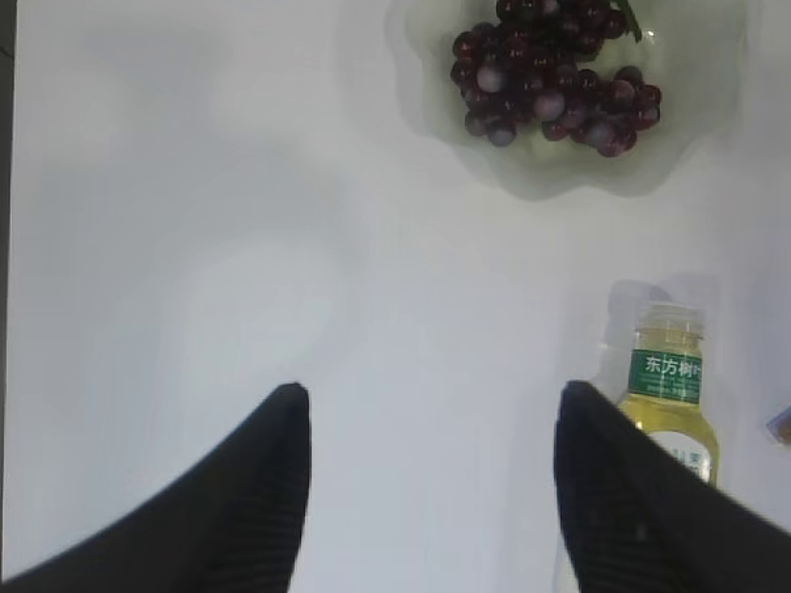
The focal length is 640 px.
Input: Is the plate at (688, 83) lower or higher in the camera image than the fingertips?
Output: The plate at (688, 83) is higher in the camera image.
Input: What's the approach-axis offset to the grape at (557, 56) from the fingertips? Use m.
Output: It's 0.324 m.
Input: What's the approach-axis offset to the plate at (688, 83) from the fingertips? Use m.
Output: It's 0.370 m.
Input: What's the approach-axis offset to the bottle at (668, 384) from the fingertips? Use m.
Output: It's 0.228 m.
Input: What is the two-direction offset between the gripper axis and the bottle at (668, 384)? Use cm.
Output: It's 14.2 cm right and 13.3 cm down in the gripper's frame.
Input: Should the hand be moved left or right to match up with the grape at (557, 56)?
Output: Looks like right.
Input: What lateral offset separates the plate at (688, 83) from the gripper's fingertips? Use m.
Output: 0.184 m right.
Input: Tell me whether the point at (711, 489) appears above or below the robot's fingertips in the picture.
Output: The point at (711, 489) appears below the robot's fingertips in the picture.
